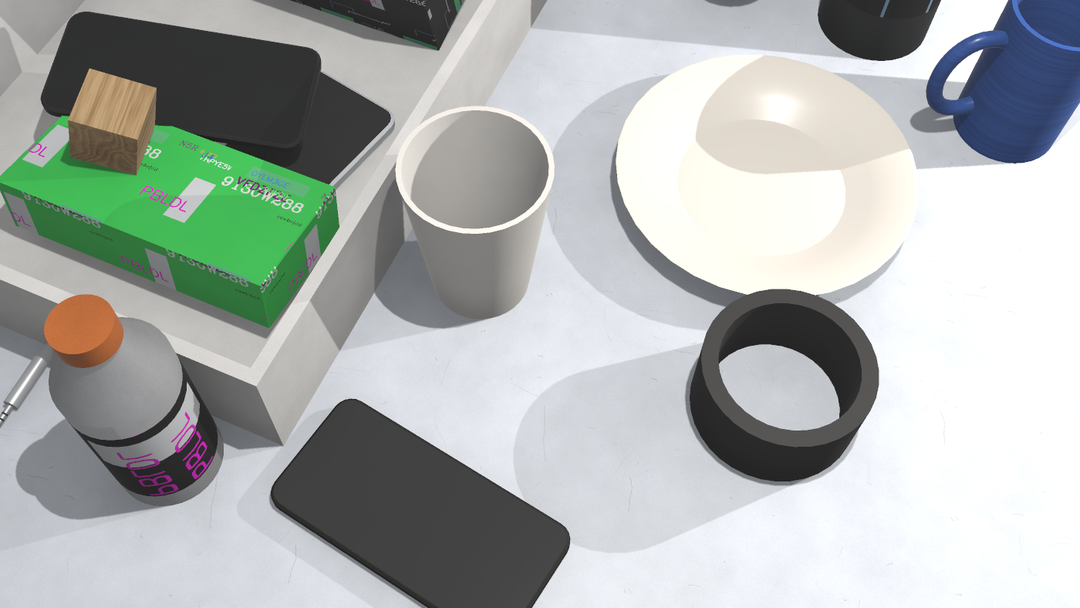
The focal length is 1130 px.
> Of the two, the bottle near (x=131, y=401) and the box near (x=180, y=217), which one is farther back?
box
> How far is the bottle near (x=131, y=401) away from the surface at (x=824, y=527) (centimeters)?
35.9
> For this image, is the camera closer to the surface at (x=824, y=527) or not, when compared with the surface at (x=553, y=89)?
Yes.
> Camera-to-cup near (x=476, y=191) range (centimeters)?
65.8
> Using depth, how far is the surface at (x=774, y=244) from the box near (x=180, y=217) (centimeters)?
35.0
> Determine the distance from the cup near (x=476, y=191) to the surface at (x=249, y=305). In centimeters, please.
14.4
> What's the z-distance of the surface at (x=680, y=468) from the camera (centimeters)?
62.2
